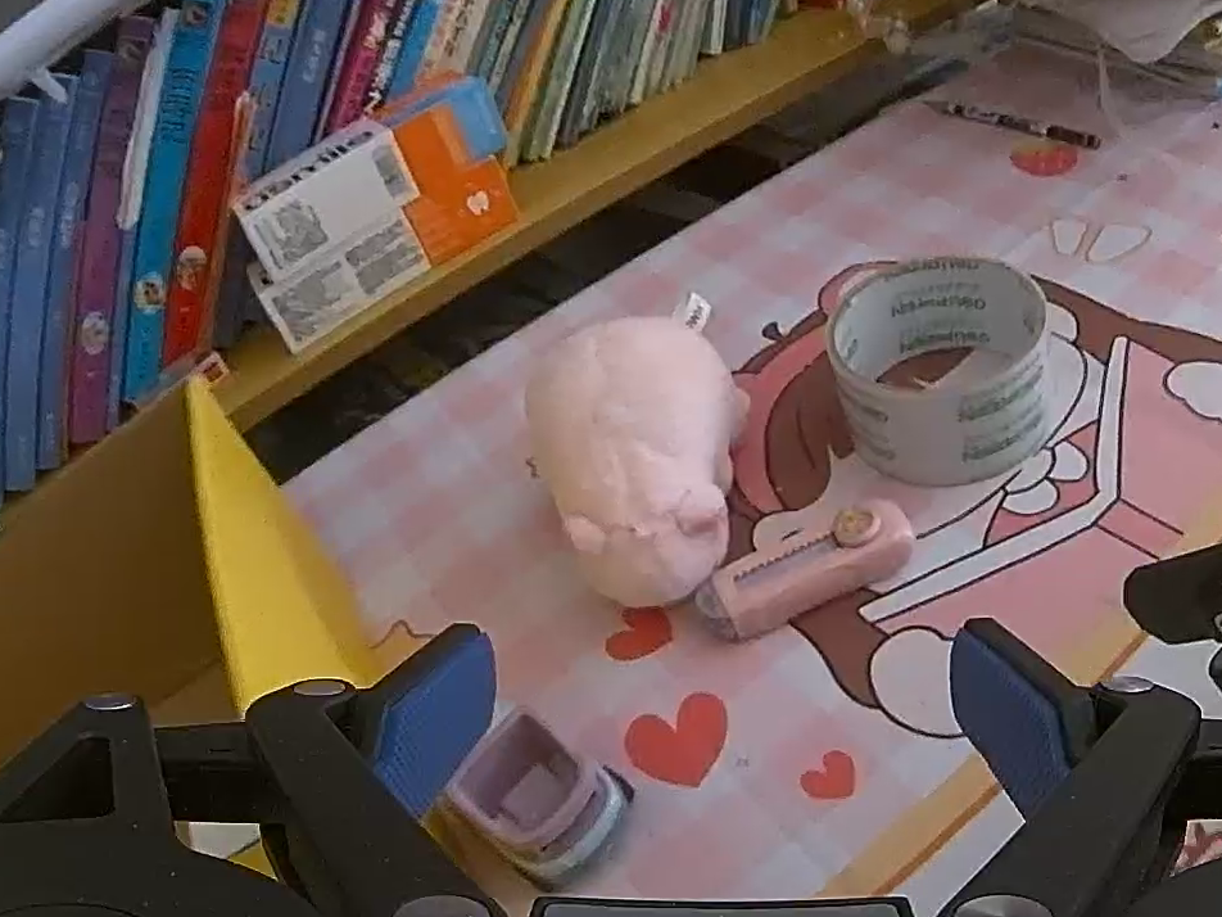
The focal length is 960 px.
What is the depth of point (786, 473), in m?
0.362
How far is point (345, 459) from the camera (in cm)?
45.2
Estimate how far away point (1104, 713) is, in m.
0.097
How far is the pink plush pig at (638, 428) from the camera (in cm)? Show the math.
Physical size ≈ 9.6 cm
Edge pixels: (593, 326), (705, 579)
Apparent size = √((705 - 593)² + (579 - 326)²) = 277 px
Distance = focal length × physical size / apparent size = 960 × 9.6 / 277 = 33.3 cm
